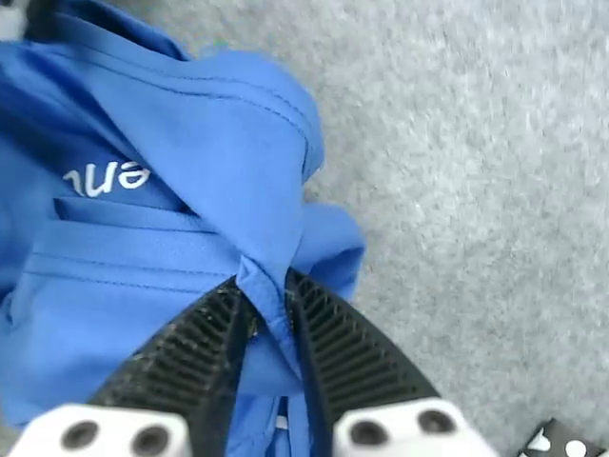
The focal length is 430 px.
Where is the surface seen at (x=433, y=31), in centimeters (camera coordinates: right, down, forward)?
(5.9, -8.4, 19.0)

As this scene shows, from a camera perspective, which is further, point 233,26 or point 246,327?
point 233,26

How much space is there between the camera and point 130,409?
0.079 meters

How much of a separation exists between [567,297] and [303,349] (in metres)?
0.161

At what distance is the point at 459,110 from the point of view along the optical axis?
0.638ft

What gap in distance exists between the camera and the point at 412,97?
193mm

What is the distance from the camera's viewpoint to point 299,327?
0.112 metres

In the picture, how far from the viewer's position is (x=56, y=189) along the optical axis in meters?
0.154

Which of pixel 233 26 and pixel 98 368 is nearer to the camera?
pixel 98 368

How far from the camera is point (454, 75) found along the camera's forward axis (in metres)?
0.193

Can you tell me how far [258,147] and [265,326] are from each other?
0.053 metres

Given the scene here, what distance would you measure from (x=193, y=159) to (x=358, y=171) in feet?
0.291

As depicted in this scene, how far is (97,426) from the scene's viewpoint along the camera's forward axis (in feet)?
0.242

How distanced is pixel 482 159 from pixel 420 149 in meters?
0.029

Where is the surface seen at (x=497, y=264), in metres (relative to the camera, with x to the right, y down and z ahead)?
(0.093, 0.019, 0.203)

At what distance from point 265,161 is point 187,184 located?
0.078ft

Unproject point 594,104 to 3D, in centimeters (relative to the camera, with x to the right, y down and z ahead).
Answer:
(13.4, -5.4, 19.7)

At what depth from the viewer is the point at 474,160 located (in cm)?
19.7

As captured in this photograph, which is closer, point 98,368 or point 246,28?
point 98,368

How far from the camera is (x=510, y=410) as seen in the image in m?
0.211

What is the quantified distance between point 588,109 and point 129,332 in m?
0.212
